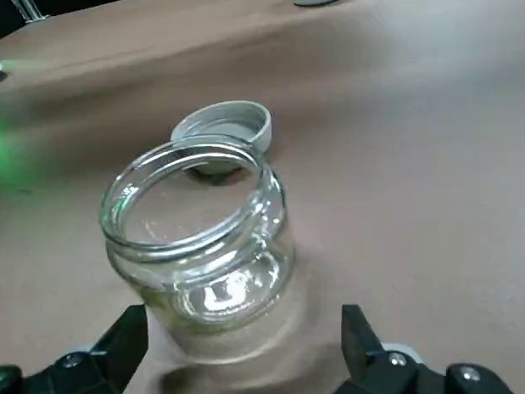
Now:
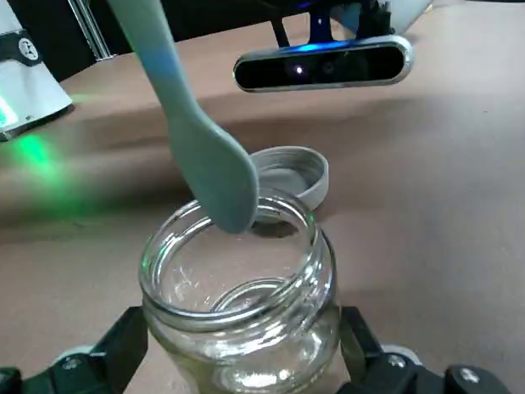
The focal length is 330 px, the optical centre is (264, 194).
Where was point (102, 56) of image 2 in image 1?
[32, 18]
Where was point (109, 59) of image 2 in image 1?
[41, 21]
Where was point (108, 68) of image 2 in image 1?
[42, 30]
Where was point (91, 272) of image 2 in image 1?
[42, 235]
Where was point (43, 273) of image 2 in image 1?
out of view
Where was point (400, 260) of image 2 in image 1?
[340, 196]
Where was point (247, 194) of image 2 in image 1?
moved
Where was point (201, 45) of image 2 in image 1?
[145, 4]
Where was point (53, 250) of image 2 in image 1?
out of view
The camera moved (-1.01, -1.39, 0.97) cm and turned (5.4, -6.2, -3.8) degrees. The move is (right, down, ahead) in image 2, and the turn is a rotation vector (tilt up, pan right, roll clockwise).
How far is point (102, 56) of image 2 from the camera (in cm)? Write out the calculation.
Match in image 1: (32, 18)
Lens distortion: small
Without the rotation = (32, 18) rotated by (-5.4, 6.2, 3.8) degrees = (100, 53)
Parallax in y = 53 − 56 = -3 px, too small to triangulate
Depth by eye ≈ 120.4 cm
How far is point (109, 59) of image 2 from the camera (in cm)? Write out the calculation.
Match in image 1: (41, 21)
Lens distortion: small
Without the rotation = (41, 21) rotated by (-5.4, 6.2, 3.8) degrees = (107, 56)
Parallax in y = 56 − 59 = -3 px, too small to triangulate
Depth by eye ≈ 119.5 cm
